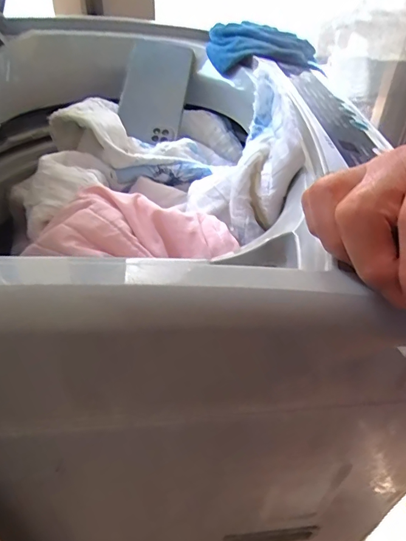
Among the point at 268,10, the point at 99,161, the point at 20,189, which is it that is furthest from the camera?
the point at 268,10

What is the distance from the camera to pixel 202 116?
0.568 metres

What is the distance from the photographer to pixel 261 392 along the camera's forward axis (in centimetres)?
24.3

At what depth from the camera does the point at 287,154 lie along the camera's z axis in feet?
1.084

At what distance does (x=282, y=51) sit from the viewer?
1.715 ft

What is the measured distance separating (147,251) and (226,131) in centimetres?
26.8

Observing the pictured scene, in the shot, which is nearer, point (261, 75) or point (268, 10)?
point (261, 75)

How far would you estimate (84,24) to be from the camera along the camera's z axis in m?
0.603

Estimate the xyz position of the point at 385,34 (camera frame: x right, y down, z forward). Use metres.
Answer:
(0.474, -0.612, 1.111)

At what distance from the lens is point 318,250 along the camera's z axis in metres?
0.260

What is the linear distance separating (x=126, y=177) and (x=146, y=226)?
0.395ft

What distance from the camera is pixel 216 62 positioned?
1.733ft

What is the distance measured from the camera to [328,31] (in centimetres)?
125.7

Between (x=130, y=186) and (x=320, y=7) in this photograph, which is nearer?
(x=130, y=186)

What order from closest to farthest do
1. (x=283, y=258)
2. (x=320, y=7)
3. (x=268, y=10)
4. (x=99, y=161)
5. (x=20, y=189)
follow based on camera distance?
1. (x=283, y=258)
2. (x=99, y=161)
3. (x=20, y=189)
4. (x=268, y=10)
5. (x=320, y=7)

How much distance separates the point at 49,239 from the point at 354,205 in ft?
0.826

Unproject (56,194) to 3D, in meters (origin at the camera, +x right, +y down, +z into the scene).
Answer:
(-0.140, -0.073, 0.410)

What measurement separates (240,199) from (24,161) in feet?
1.150

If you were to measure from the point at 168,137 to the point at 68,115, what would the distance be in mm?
111

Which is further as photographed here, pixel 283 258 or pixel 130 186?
pixel 130 186

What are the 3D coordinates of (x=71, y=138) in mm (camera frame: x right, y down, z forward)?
(-173, -173, 564)

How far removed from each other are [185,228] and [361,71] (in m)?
1.291

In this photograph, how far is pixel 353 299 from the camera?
0.217 metres
